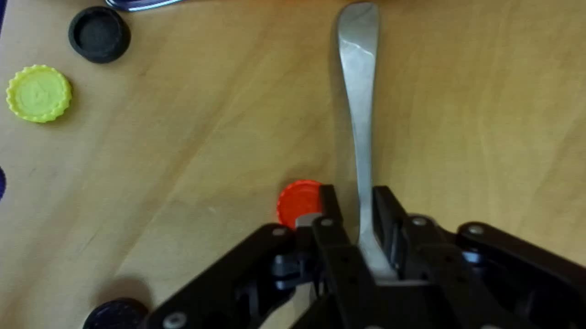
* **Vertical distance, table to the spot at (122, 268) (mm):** 0
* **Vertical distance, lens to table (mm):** 181
